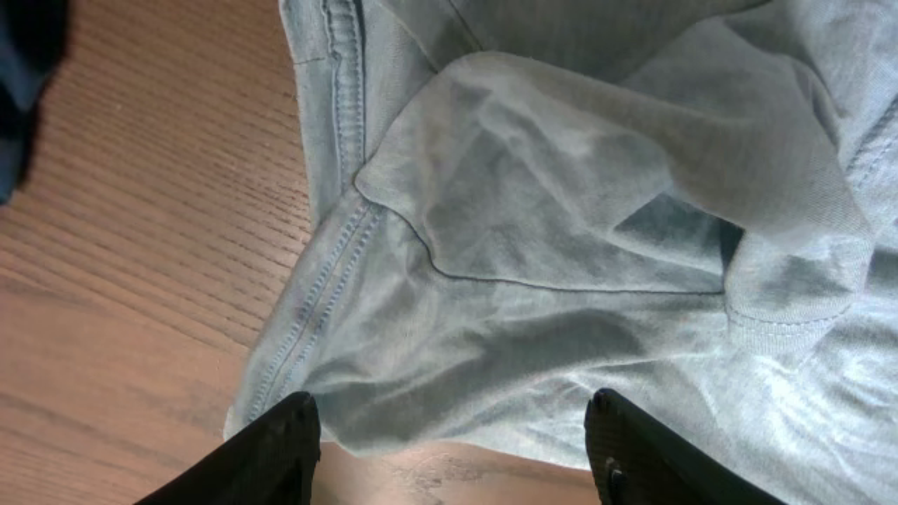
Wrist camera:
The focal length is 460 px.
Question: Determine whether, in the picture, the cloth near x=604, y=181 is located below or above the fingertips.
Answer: In the picture, the cloth near x=604, y=181 is above the fingertips.

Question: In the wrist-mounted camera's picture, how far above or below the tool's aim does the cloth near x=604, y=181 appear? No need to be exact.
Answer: Looks like 3 centimetres up.

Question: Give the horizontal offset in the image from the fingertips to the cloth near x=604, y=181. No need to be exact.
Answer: I'd say 5 centimetres right.

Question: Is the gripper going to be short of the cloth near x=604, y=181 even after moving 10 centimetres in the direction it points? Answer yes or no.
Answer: No.

